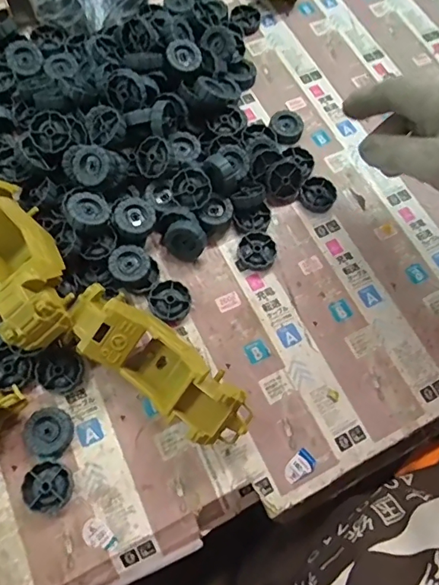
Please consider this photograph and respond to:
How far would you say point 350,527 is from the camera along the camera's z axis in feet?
1.158

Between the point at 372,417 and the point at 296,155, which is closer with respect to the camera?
the point at 372,417

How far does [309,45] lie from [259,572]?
581mm

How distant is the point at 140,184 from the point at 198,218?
0.230ft

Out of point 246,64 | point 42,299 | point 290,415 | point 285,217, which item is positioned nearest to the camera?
point 42,299

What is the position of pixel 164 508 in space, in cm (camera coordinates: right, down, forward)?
(-4.5, 17.7, 37.8)

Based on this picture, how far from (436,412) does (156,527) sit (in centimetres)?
26.7

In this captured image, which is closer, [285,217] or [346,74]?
[285,217]

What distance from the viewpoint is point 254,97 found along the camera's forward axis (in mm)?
539

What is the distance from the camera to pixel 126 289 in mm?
437

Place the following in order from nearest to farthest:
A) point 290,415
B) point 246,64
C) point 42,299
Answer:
point 42,299 < point 290,415 < point 246,64

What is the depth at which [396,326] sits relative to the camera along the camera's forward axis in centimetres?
44.8

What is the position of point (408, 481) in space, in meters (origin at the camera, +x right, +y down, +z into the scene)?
(0.160, 0.160, 0.389)

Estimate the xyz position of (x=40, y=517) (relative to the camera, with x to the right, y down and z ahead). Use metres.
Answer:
(-0.144, 0.181, 0.370)

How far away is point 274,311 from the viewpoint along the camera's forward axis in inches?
17.62

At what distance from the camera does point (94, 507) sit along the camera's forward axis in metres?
0.375

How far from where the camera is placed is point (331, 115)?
1.740 ft

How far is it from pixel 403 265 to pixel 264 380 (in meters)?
0.191

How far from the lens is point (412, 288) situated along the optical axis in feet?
1.533

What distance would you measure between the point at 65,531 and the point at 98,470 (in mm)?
51

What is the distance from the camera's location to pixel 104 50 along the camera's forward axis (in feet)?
1.620

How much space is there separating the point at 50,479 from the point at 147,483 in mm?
79

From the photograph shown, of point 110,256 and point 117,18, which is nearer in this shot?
point 110,256
